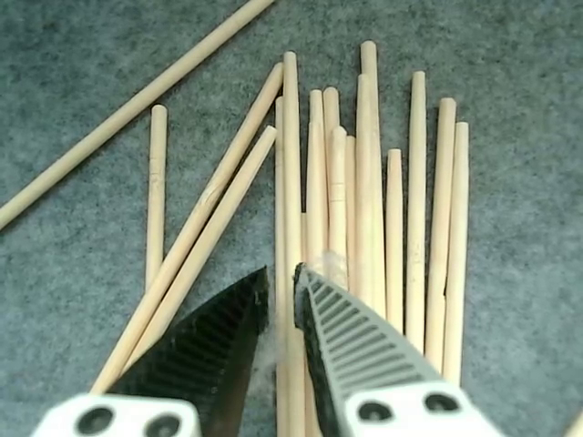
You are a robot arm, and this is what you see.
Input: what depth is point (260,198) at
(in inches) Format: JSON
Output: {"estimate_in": 6}
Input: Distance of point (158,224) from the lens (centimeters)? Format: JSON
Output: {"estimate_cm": 14}
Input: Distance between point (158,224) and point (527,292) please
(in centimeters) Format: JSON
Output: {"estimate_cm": 12}
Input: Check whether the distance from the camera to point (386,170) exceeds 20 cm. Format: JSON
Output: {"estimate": false}
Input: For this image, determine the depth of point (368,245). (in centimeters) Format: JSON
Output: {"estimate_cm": 13}
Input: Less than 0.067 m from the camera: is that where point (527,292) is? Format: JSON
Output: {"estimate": false}
